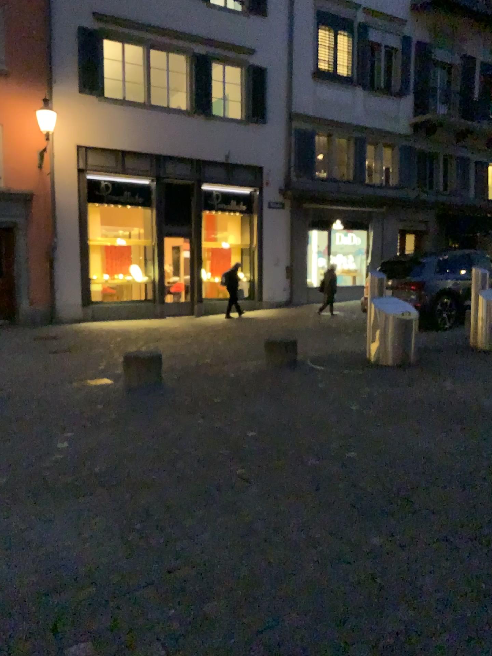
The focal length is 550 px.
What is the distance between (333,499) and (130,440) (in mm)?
1975

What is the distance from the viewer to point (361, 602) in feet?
7.18

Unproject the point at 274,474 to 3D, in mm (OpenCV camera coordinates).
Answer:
(196, 1029, 3684)

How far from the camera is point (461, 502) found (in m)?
3.12

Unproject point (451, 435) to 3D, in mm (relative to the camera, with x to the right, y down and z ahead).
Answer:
(1619, 902, 4312)

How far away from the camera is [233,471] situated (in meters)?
3.76

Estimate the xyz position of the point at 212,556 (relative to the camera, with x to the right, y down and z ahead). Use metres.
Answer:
(-0.15, 1.11, 2.58)

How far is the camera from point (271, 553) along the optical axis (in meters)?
2.59

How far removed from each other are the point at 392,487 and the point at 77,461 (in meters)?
2.24

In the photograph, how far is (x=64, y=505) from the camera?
3.23 meters

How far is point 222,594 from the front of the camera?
2266 millimetres

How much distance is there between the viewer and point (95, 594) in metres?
2.29

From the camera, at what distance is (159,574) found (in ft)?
8.00

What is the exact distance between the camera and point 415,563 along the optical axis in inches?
97.2

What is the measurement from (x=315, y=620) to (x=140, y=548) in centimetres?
98
